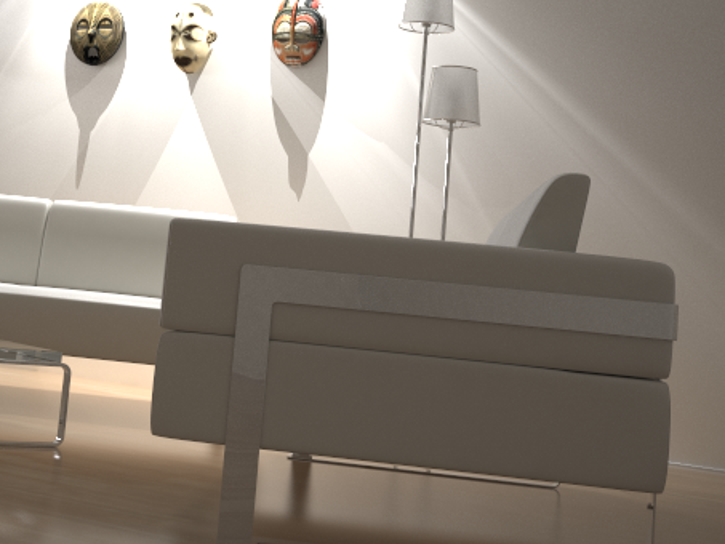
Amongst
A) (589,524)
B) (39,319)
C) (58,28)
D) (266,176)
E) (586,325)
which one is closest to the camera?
(586,325)

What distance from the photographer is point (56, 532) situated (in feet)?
8.35

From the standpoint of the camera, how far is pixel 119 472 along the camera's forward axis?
11.2 ft

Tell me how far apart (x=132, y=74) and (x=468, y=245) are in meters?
4.10

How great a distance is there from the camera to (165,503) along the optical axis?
302cm

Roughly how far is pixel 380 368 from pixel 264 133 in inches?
142

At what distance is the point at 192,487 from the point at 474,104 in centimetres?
211

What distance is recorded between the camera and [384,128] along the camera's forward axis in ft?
18.9

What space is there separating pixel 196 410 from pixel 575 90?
323 cm

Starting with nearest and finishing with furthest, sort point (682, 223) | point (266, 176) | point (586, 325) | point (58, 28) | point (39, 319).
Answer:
point (586, 325), point (39, 319), point (682, 223), point (266, 176), point (58, 28)

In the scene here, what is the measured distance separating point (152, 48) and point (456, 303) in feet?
13.4

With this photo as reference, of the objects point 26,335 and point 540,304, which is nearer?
point 540,304

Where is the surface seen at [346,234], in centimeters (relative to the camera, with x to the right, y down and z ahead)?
(-3, -7, 254)

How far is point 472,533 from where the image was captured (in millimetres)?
3088

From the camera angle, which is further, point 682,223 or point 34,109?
point 34,109

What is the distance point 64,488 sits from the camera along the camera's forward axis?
3.06 meters

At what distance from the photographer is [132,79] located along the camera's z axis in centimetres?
634

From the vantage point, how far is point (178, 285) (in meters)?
2.53

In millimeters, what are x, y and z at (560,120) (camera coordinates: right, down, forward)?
(752, -581, 5425)

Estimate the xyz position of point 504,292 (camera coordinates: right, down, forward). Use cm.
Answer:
(24, 3, 251)

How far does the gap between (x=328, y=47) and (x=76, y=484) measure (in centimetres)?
313

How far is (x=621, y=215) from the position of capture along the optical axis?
5307 millimetres
